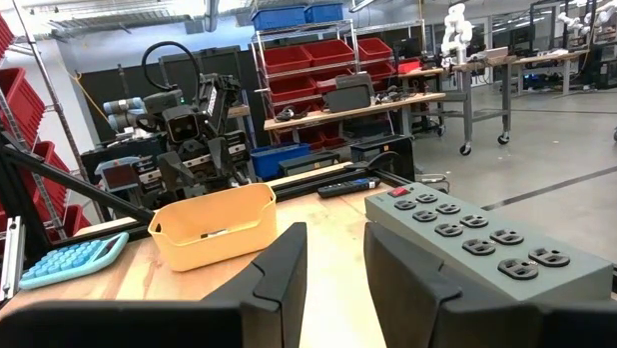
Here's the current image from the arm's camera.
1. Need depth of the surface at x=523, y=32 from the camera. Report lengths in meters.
4.58 meters
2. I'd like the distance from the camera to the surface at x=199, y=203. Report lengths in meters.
0.59 meters
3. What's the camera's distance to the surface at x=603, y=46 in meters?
4.45 meters
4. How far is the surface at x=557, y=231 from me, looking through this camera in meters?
1.79 meters
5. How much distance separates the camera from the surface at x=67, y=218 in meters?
1.58 meters
